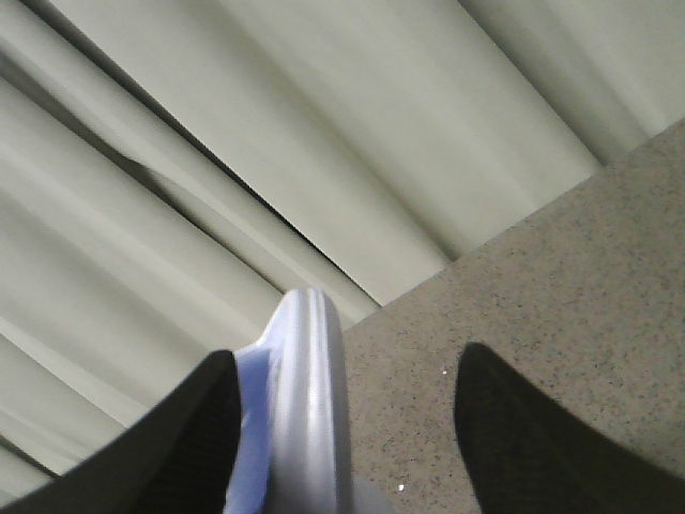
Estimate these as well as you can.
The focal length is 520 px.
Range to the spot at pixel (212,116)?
19.1 in

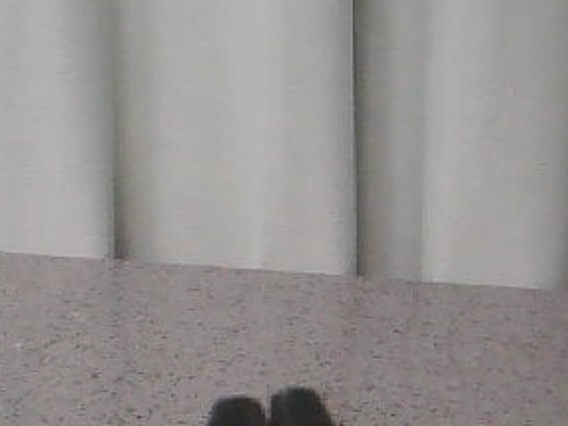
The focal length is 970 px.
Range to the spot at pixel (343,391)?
20.0 in

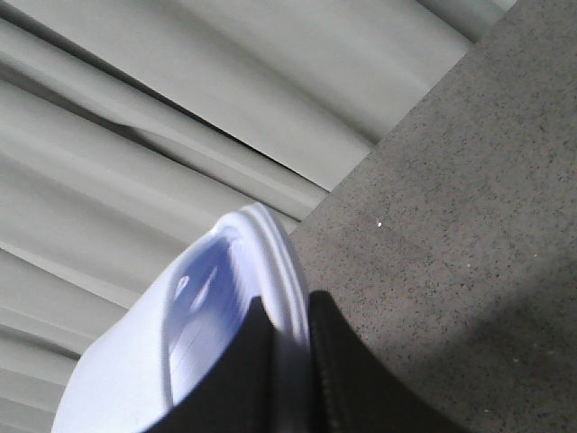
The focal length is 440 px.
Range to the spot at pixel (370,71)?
21.6 in

